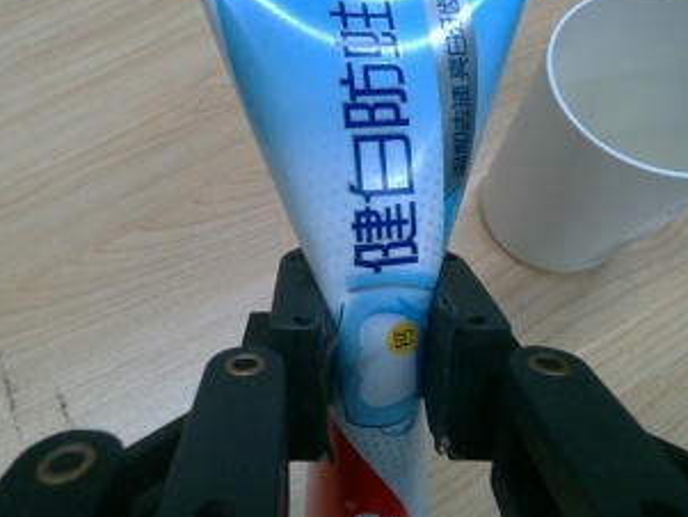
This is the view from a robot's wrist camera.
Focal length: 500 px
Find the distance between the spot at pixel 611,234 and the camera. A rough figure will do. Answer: about 0.19 meters
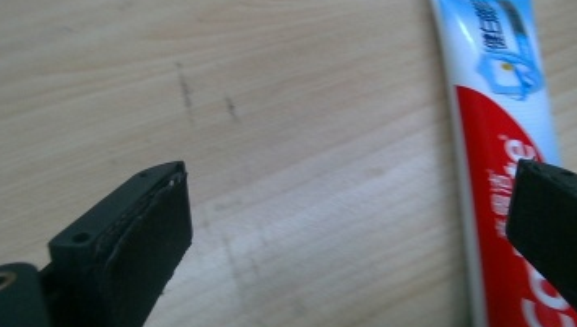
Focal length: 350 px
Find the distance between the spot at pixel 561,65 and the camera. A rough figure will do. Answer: about 0.17 meters
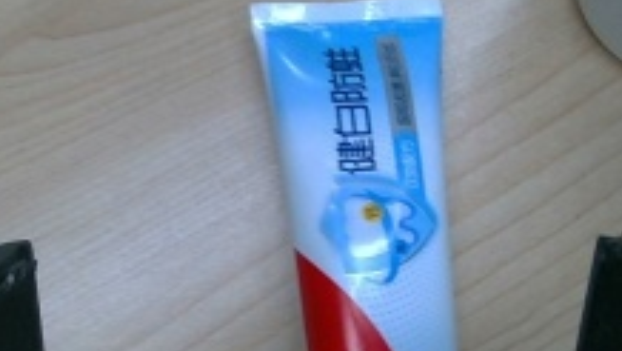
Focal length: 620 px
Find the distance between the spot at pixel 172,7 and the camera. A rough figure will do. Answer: about 0.21 meters
